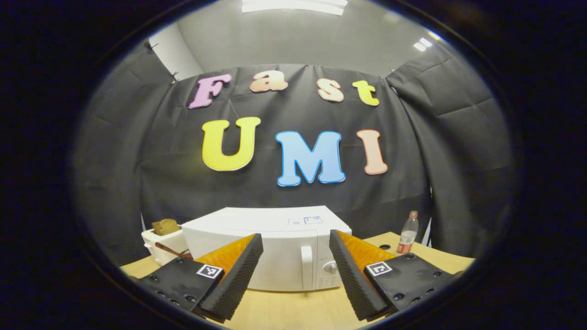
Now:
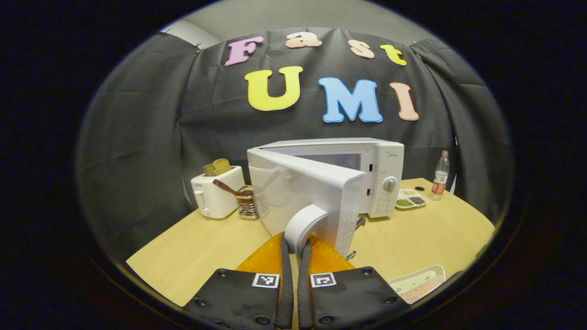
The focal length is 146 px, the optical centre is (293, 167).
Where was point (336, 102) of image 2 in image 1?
[293, 163]
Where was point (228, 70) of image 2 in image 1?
[191, 114]
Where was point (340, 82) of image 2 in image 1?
[300, 137]
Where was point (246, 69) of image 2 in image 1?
[206, 116]
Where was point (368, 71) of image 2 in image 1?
[333, 118]
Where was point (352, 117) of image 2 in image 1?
[310, 179]
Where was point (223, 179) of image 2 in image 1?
[166, 242]
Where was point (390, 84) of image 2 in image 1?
[358, 133]
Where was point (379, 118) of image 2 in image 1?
[342, 177]
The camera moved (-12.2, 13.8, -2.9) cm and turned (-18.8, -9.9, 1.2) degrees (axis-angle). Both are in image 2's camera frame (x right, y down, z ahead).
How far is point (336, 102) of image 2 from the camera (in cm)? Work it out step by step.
Match in image 1: (293, 163)
Lens distortion: too large to triangulate
Depth by eye ~ 71.8 cm
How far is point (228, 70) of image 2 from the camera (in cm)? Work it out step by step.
Match in image 1: (191, 114)
Lens distortion: too large to triangulate
Depth by eye ~ 71.5 cm
